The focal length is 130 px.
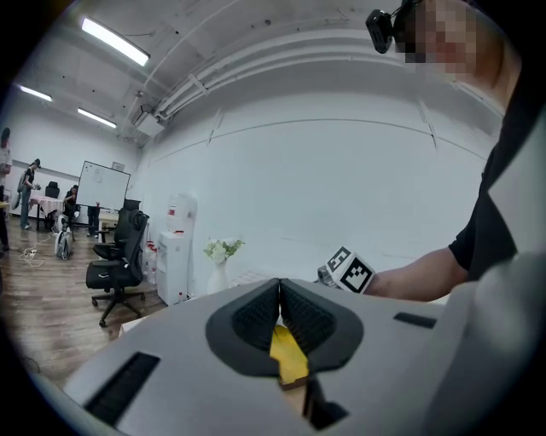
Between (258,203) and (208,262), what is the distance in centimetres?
82.9

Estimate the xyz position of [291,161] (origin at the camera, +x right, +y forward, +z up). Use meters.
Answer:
(0.144, 1.039, 0.477)

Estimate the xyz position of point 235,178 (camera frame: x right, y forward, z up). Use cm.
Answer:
(-39.4, 123.3, 39.1)

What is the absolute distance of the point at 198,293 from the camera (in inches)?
49.50

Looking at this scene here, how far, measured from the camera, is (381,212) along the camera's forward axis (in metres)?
0.755

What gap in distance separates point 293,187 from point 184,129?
254.7 cm

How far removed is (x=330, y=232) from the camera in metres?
0.871

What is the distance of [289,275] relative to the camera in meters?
0.934

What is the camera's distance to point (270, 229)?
1.032 metres

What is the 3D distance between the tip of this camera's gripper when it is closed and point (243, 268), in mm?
1087

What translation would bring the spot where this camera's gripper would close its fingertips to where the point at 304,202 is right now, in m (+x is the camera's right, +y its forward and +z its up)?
(0.219, 0.852, 0.168)

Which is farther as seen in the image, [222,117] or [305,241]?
[222,117]

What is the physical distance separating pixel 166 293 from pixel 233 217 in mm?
1205

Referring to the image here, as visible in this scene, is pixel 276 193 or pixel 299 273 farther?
pixel 276 193

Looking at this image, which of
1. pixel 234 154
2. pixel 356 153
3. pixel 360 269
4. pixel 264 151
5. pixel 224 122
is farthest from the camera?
pixel 224 122

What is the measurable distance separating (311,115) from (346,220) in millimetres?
1036

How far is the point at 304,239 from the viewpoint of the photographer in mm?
927

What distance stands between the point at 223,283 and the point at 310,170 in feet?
3.156

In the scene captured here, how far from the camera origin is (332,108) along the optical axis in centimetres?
96.2

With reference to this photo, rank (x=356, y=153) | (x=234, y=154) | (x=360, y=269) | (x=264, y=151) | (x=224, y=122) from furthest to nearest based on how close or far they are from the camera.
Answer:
(x=224, y=122) > (x=234, y=154) > (x=264, y=151) > (x=356, y=153) > (x=360, y=269)

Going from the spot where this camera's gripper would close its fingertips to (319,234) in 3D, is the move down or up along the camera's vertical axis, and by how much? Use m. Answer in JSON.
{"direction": "down", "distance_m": 0.073}

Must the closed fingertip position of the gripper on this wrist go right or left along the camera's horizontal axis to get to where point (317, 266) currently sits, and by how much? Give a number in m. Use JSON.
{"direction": "right", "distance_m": 0.306}

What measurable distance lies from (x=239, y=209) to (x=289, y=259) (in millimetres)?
626

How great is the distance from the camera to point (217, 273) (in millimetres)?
525

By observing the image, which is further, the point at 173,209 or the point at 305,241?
the point at 173,209

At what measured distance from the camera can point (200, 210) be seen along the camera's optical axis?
1362mm

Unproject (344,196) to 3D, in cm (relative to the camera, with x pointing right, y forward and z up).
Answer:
(50.7, 86.2, 15.2)
